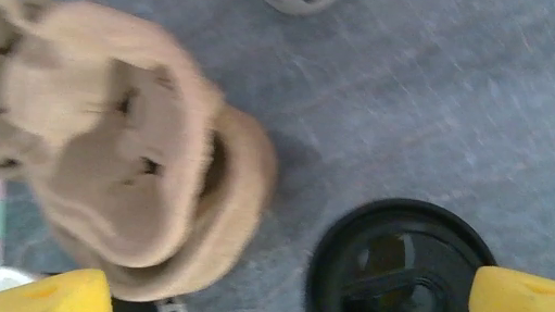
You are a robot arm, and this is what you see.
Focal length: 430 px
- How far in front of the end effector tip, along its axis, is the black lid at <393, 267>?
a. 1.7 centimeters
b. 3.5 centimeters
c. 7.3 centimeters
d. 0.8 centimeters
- c
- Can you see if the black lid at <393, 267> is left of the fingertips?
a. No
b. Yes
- a
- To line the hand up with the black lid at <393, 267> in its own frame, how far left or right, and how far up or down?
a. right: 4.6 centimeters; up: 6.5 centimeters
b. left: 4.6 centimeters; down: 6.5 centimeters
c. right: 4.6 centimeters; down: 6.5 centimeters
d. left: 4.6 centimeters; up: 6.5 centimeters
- c
